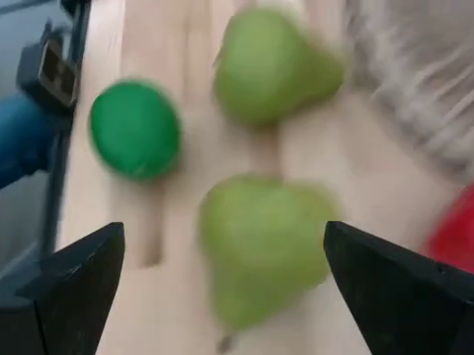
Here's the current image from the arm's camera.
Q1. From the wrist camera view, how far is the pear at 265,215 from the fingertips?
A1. About 5.2 centimeters

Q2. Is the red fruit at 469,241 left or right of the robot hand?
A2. Right

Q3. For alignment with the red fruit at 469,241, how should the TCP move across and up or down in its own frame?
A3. Right by 11.7 centimeters / down by 2.3 centimeters

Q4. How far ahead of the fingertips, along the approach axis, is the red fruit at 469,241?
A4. About 3.2 centimeters

